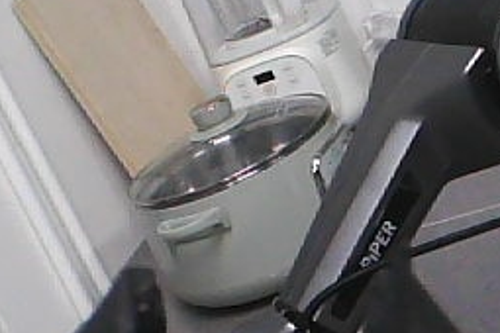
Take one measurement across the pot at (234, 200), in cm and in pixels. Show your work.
Actual span ~ 22.9 cm
Edge pixels: (178, 298), (268, 98)
Span in the image = sqrt((268 - 178)**2 + (298 - 98)**2) = 219 px
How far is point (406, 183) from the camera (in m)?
0.385
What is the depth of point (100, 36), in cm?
128.1
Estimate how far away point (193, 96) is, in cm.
139.9
